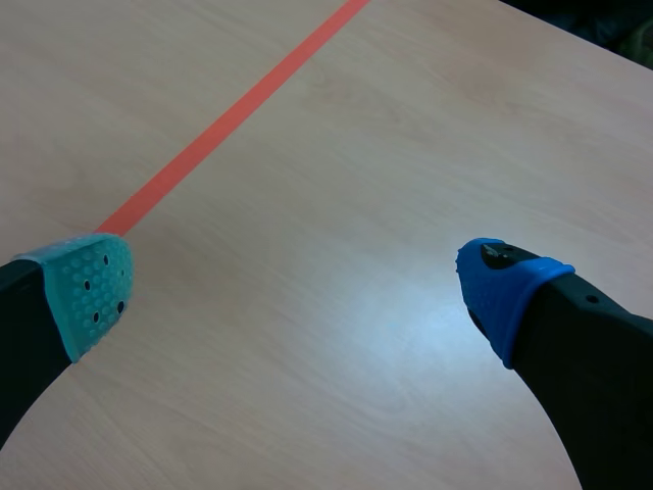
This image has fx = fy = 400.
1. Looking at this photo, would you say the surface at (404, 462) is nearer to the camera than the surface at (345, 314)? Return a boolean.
True
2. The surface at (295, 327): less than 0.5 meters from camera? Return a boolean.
True
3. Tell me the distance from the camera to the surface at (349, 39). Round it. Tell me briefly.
The surface at (349, 39) is at a depth of 0.45 meters.
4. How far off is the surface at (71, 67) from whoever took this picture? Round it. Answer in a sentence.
The camera is separated from the surface at (71, 67) by 0.38 meters.
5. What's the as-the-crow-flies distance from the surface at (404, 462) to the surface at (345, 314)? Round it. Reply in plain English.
Straight-line distance, the surface at (404, 462) to the surface at (345, 314): 0.11 meters.
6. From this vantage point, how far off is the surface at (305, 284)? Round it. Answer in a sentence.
Looking through the camera, the surface at (305, 284) is about 0.31 meters away.
